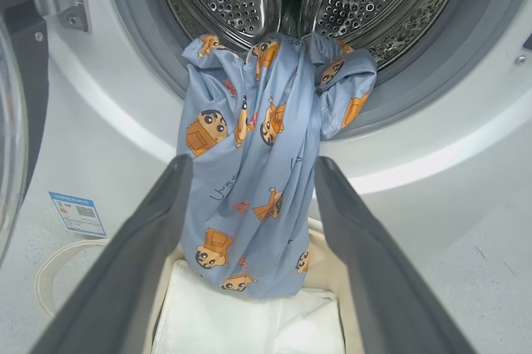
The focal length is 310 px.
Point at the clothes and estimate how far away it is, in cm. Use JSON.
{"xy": [255, 163], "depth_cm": 34.0}
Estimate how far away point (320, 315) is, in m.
0.43
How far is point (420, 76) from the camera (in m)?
0.30
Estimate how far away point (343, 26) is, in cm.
61.7
